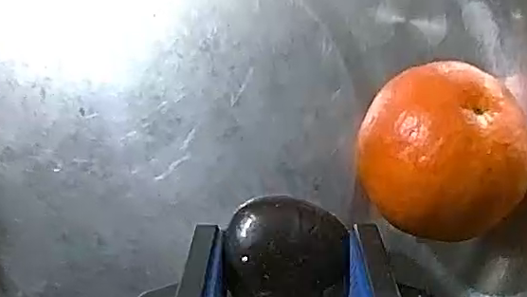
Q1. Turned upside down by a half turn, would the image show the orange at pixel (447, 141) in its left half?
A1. yes

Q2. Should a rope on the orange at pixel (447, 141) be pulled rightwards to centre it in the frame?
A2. no

